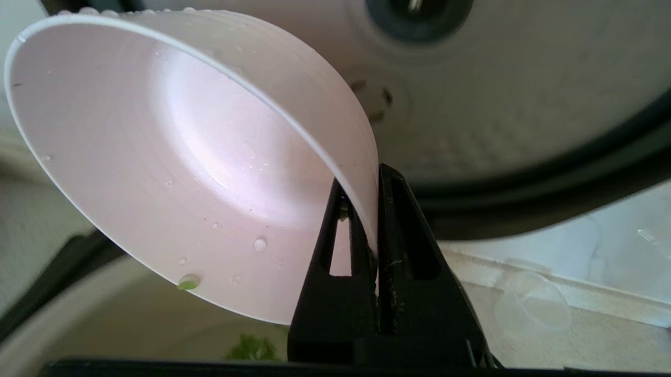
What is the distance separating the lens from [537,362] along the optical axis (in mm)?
418

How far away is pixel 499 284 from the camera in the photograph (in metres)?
0.461

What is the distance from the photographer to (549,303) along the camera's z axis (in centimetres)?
45.7

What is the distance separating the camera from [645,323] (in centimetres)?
49.7
